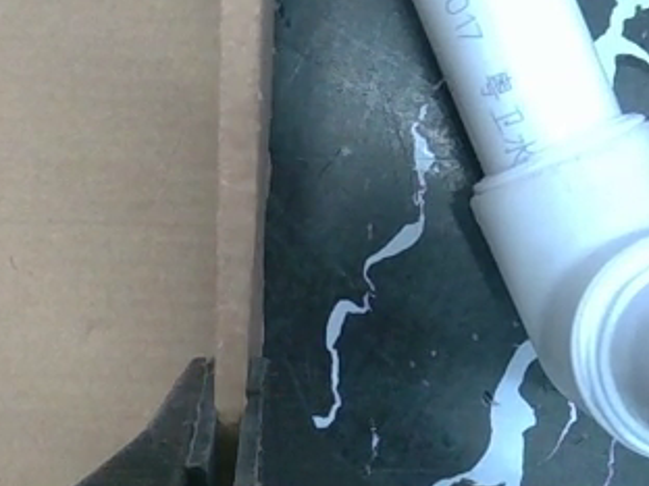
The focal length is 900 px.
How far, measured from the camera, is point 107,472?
0.089 metres

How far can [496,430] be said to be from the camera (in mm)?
179

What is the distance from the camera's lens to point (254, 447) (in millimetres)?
94

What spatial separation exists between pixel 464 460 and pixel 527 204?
0.059 meters

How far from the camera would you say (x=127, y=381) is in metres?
0.179

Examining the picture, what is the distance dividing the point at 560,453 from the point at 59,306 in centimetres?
10.3

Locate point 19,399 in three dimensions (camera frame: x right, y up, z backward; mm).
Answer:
(-62, -32, -180)

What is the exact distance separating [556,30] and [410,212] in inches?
1.82

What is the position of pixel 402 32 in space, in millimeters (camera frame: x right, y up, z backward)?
(15, 41, -176)

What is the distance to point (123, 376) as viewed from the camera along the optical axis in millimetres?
179

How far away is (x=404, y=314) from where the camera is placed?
17.9 cm

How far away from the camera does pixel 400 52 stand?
0.579 feet

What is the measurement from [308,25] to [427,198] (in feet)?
0.134

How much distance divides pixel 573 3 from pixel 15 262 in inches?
4.51

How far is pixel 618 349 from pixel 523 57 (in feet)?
0.169

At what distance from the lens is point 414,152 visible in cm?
17.7

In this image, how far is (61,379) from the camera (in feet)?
0.589

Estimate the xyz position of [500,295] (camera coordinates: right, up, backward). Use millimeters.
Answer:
(34, -10, -177)
